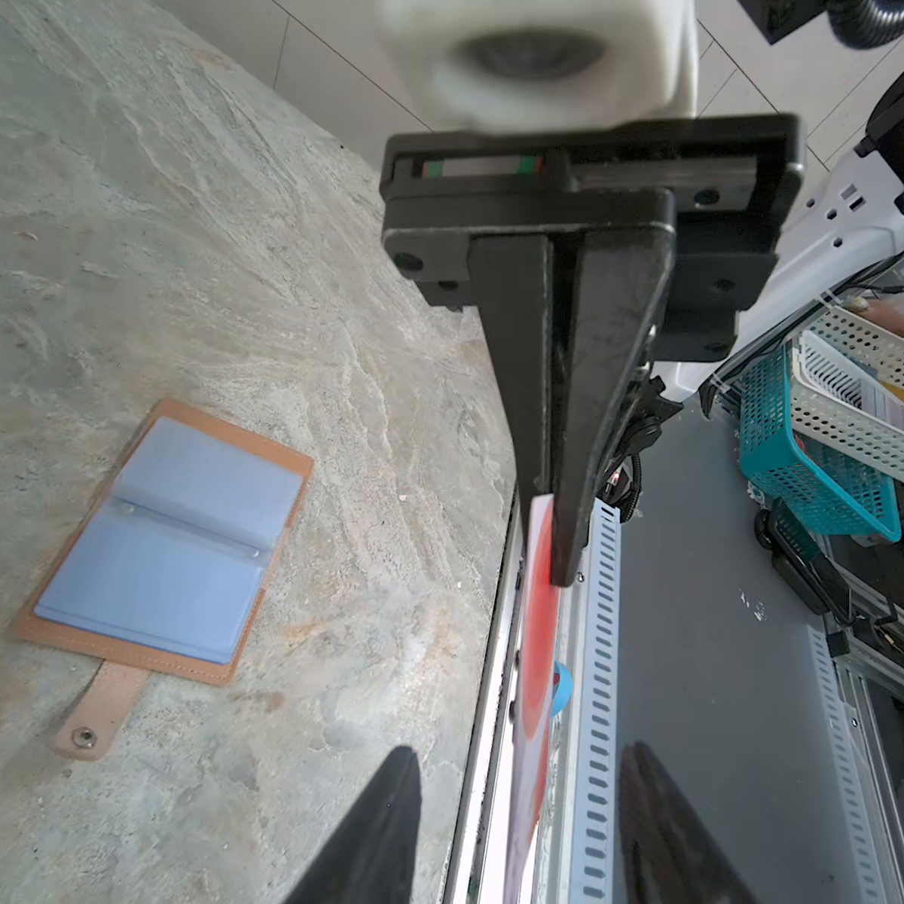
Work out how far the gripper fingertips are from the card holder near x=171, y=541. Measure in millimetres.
302
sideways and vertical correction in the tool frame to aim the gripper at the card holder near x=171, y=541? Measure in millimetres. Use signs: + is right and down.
(-213, 85)
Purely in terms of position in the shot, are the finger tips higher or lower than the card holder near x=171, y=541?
lower
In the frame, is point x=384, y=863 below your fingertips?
yes
